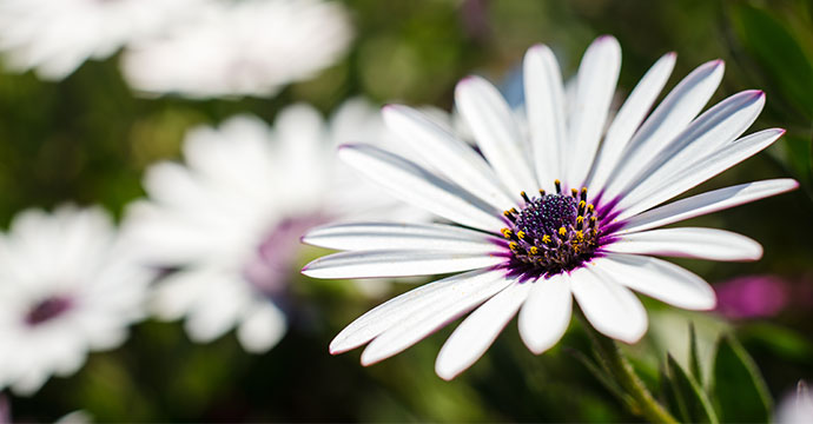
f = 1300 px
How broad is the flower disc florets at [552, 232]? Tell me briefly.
Roughly 0.5 inches.

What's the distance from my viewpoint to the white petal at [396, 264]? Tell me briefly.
Roughly 6.3 inches from the viewpoint.

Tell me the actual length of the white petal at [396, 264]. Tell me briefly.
Best guess, 1.0 inches.

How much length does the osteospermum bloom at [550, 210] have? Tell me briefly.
close to 2.5 inches

